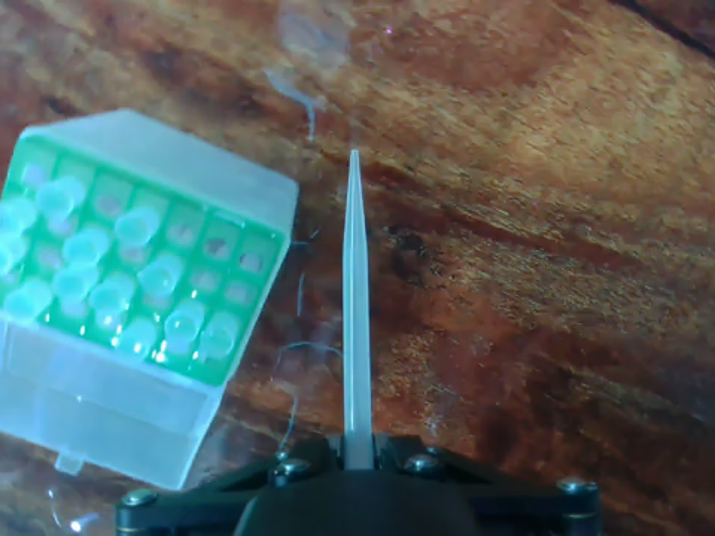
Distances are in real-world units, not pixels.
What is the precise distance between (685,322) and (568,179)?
0.440 ft

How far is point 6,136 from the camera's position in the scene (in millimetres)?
441

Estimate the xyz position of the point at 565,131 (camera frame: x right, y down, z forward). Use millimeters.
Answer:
(135, -88, 434)

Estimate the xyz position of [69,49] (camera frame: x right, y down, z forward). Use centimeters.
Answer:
(-18.0, -13.7, 42.5)

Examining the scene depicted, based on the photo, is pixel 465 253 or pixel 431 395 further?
pixel 431 395

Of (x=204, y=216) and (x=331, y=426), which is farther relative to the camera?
(x=331, y=426)

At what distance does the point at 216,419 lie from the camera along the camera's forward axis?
1.623ft

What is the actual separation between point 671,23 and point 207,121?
0.977ft

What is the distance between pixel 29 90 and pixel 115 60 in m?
0.059

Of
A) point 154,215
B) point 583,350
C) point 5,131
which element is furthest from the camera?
point 583,350

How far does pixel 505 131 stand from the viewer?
0.435 m

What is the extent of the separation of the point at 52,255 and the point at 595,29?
0.338 metres

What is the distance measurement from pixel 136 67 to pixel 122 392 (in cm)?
20.5

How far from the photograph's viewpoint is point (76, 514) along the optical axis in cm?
51.7

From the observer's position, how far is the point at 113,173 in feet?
0.993

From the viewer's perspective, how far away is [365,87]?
42.9 centimetres

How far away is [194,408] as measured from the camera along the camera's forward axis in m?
0.437

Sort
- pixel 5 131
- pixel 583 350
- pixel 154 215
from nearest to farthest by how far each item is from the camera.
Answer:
pixel 154 215 < pixel 5 131 < pixel 583 350

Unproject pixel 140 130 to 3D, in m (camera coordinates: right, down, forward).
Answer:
(-0.123, -0.078, 0.385)

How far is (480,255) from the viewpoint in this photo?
45.7 cm

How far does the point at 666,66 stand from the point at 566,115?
0.221 ft

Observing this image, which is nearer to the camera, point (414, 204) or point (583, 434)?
point (414, 204)

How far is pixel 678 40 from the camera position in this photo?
0.418 meters
